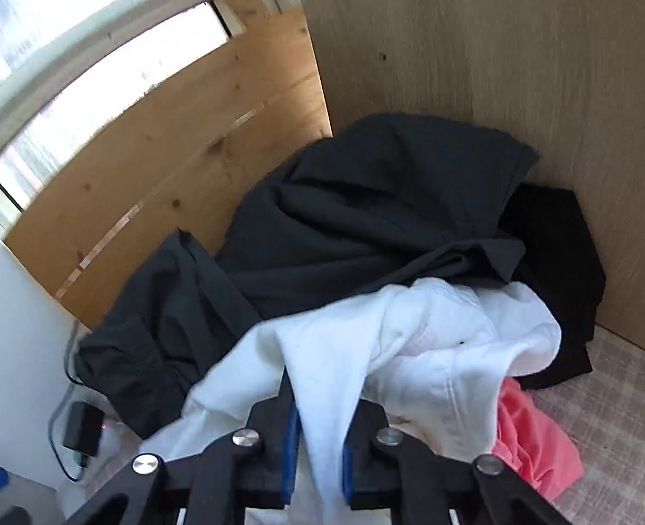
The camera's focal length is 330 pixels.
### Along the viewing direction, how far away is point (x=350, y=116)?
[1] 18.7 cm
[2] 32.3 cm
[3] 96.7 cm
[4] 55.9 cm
2

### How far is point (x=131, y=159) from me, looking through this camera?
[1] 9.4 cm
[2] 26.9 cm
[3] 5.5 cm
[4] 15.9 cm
2

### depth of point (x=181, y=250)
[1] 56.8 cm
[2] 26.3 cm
2

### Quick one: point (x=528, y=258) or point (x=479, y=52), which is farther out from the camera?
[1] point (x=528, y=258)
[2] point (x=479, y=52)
1

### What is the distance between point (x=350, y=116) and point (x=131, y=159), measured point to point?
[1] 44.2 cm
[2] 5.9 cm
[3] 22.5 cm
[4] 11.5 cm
3

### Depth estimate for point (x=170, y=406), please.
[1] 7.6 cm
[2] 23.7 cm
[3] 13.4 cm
2

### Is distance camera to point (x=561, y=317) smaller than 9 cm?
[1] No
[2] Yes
1

